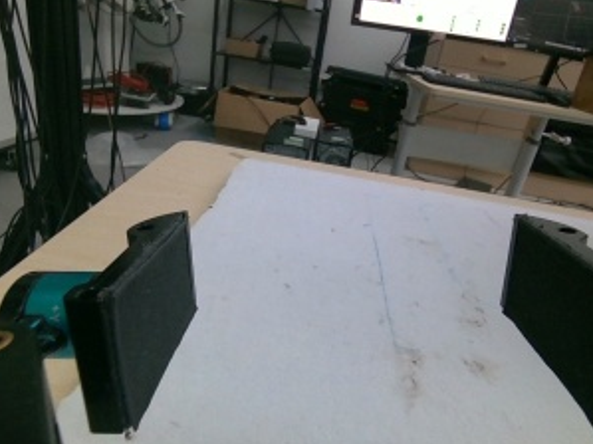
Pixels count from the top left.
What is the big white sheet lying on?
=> The white sheet is lying on a light wooden tabletop.
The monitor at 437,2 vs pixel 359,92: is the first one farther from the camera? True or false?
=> False.
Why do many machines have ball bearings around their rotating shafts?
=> Ball bearings reduce friction so the shaft can turn smoothly and wear less.
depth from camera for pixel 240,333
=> Approx. 22 cm.
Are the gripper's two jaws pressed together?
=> No, there is a wide gap between the two jaws.
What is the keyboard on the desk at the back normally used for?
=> A keyboard is normally used for typing text and commands into a computer.
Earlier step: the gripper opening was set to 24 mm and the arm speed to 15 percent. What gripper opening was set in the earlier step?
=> The gripper opening was set to 24 mm.
